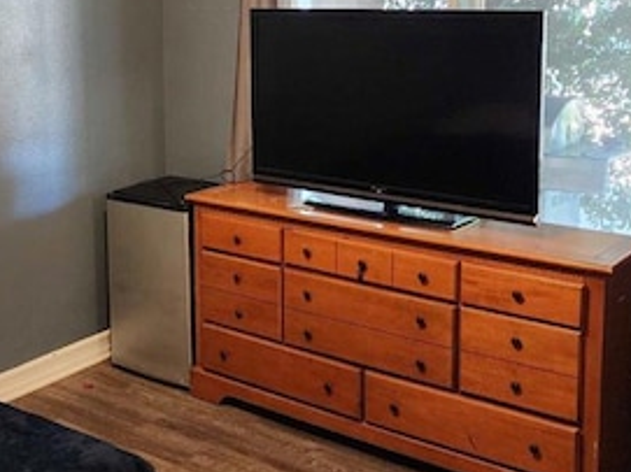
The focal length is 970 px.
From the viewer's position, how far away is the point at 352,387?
352 cm

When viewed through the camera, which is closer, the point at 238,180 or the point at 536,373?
the point at 536,373

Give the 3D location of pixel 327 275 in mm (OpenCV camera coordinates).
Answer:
(33, 134, 3502)

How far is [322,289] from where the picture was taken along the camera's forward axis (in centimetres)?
352

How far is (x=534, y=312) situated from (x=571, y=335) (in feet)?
0.40

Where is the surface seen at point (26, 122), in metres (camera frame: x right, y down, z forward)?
(-1.15, -0.45, 3.73)

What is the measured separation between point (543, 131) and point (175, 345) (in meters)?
1.66

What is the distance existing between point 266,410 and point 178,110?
55.7 inches

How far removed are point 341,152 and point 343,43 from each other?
15.7 inches

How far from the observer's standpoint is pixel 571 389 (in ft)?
10.2

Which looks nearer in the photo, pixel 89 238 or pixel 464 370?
pixel 464 370

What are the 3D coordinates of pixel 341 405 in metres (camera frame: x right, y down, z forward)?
(0.08, 0.59, 3.57)

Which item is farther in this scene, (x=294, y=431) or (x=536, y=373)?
(x=294, y=431)

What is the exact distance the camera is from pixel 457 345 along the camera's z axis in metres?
3.27

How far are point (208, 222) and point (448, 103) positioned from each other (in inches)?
41.2

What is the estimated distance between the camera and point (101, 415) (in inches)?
149

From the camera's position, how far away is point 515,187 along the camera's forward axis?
127 inches

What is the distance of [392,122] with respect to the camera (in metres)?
3.43

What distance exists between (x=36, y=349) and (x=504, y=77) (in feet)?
7.11

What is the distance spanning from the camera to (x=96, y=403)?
387 cm

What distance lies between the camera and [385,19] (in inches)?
133
